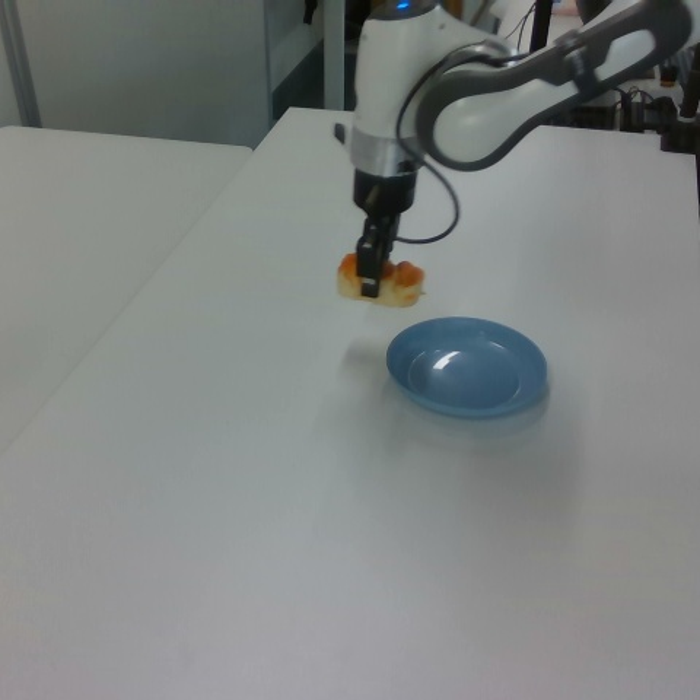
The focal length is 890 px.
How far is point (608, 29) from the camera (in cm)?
80.2
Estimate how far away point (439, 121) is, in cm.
87.0
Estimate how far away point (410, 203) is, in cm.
105.7
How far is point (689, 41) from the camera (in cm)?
80.9
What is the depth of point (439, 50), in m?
0.933
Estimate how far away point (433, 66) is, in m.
0.944
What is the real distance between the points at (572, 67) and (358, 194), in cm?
29.7
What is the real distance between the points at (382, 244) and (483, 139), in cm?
24.7
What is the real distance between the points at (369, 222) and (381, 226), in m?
0.015
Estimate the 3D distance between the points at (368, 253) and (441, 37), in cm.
25.4
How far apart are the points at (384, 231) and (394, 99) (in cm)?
17.4
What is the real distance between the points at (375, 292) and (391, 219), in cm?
9.4
